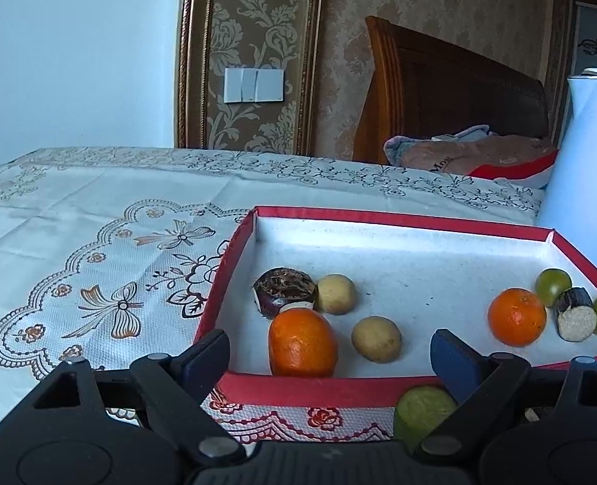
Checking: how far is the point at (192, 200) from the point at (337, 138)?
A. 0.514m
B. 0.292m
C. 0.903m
C. 0.903m
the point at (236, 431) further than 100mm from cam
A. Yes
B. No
A. Yes
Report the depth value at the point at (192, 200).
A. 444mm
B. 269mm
A. 444mm
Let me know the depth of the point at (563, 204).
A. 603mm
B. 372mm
B. 372mm
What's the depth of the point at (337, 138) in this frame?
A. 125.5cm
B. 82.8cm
A. 125.5cm
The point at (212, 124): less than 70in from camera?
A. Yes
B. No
A. Yes
